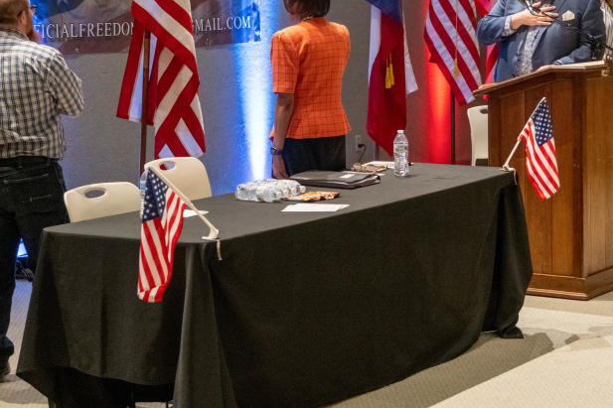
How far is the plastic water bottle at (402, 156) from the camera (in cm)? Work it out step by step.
Opposite edges: (400, 129), (401, 176)
Real size ≈ 20.0 cm
Size in the image = √((401 − 400)² + (176 − 129)²) = 47 px
Focal length ≈ 1150 px
Depth = focal length × real size / size in the image = 1150 × 20.0 / 47 = 489.4 cm
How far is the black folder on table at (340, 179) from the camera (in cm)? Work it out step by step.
Opposite edges: (289, 178), (380, 178)
Real size ≈ 36.8 cm
Size in the image = 380 − 289 = 91 px
Depth = focal length × real size / size in the image = 1150 × 36.8 / 91 = 465.1 cm
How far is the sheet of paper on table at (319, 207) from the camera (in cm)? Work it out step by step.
Opposite edges: (284, 208), (347, 207)
Real size ≈ 22.3 cm
Size in the image = √((347 − 284)² + (208 − 207)²) = 63 px
Depth = focal length × real size / size in the image = 1150 × 22.3 / 63 = 407.1 cm
